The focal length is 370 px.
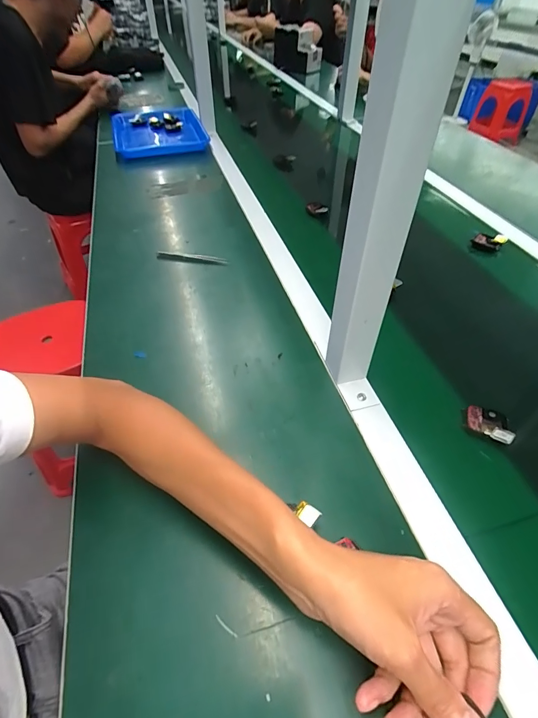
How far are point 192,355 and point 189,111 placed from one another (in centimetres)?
96.3

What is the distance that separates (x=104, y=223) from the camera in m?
0.707

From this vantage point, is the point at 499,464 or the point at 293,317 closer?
the point at 499,464

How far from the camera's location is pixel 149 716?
0.260 metres

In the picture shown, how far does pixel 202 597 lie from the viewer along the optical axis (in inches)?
11.91

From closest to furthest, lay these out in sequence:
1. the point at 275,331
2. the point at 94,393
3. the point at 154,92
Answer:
the point at 94,393, the point at 275,331, the point at 154,92

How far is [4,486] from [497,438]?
124.4 cm

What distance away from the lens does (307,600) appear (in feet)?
0.785

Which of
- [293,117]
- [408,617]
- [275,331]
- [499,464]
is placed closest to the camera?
[408,617]

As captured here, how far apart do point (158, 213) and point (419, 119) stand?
1.983 ft

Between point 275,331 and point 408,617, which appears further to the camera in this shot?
point 275,331

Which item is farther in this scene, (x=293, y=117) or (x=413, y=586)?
(x=293, y=117)

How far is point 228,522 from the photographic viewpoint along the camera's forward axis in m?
0.276

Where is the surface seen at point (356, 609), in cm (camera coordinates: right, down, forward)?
(5.2, 14.8, 22.0)

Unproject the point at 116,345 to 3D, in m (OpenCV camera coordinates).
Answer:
(-0.202, -0.018, 0.492)

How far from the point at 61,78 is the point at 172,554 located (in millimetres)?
1621

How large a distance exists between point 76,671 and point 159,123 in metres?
1.233

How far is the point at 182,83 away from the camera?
1.344 metres

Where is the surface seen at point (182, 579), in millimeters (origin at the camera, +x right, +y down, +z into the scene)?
(-72, 183, 309)

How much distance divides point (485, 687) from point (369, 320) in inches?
11.42

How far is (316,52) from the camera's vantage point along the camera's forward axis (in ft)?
5.170

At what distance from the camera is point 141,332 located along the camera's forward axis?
515mm

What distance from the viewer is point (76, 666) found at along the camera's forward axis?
0.914 ft
